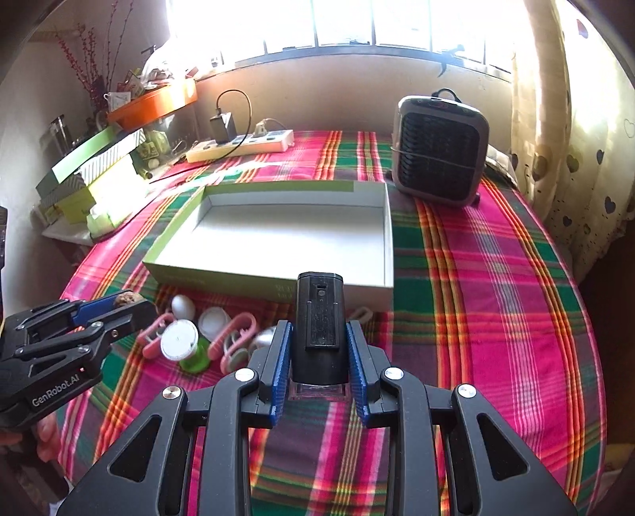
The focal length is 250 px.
Q1. Give me the depth of the black bottle at (320, 329). Round it.
A1. Approximately 11 cm.

Q2. Across, is the black bottle at (320, 329) bigger than 4 cm? Answer yes or no.
A2. No.

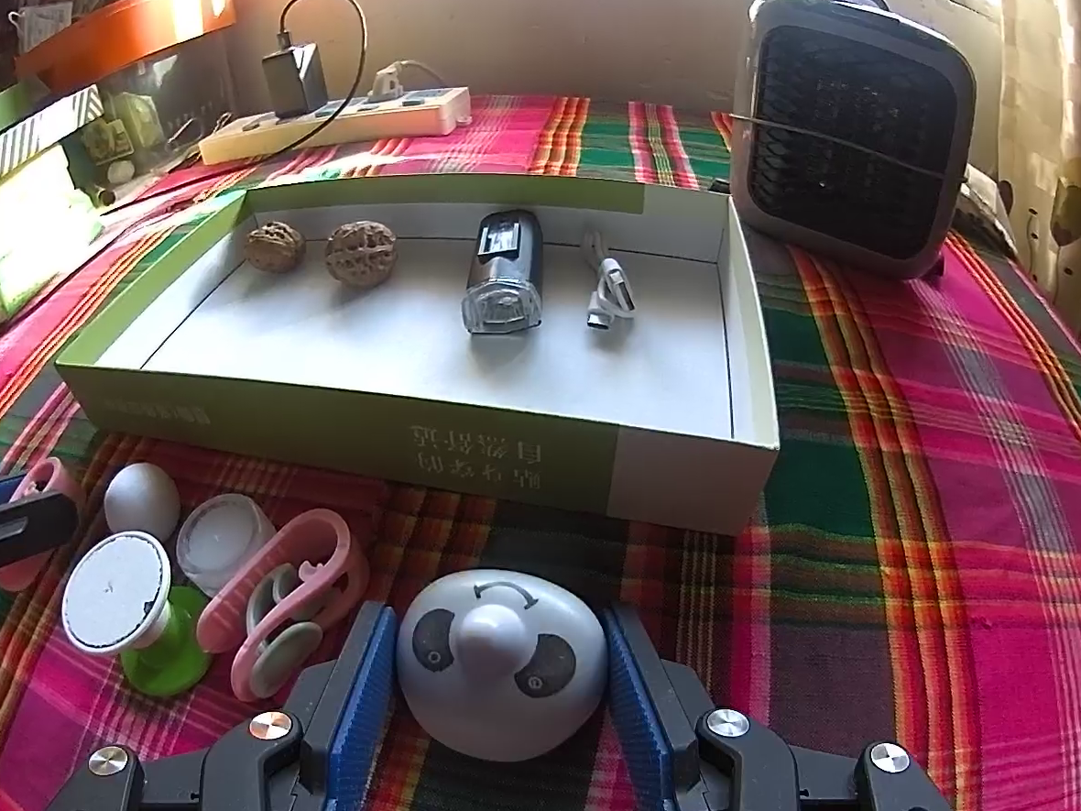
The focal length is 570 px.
Q3. Give me the depth of the grey panda-faced dome at (500, 663). Round it.
A3. Approximately 10 cm.

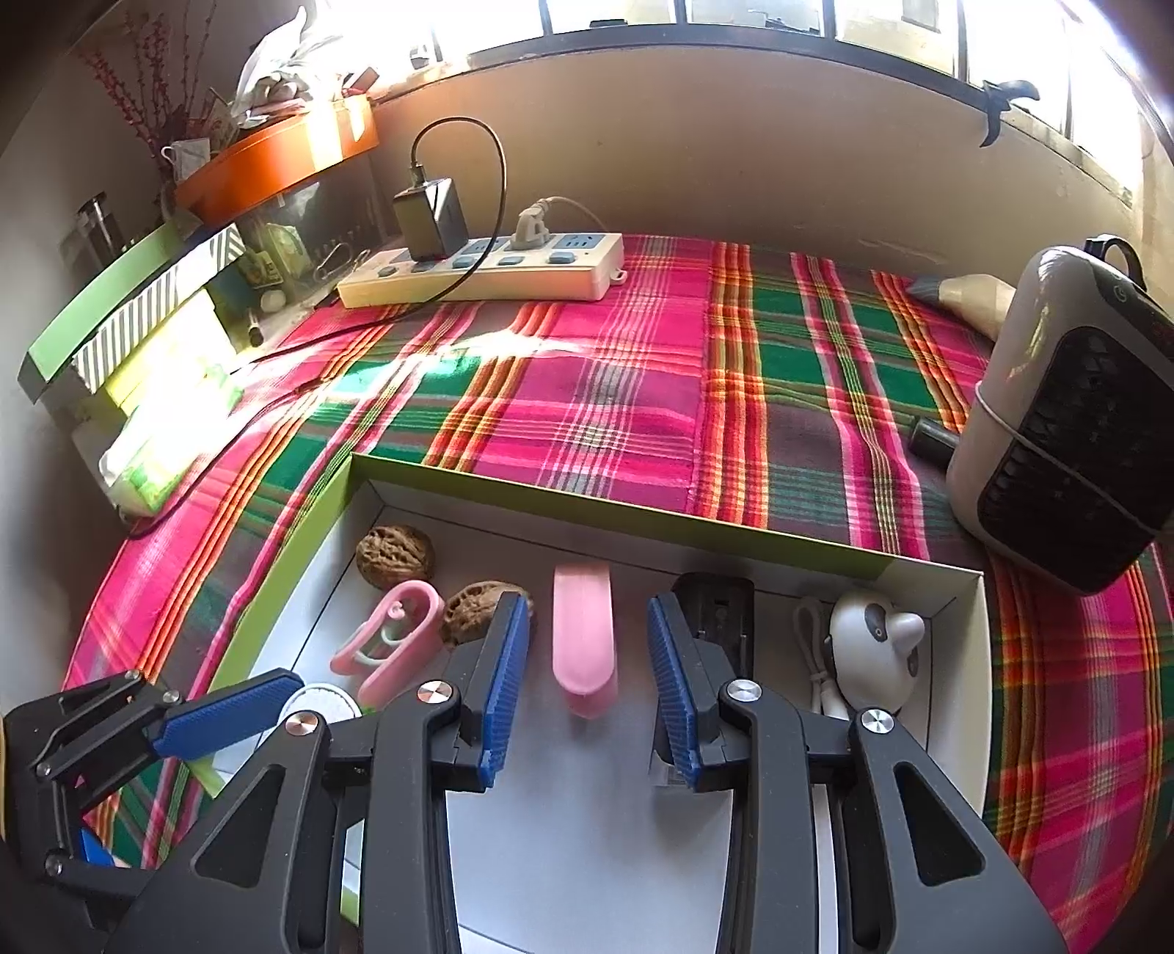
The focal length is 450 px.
Q4. Give me the depth of the pink clip at (384, 646). Round it.
A4. Approximately 14 cm.

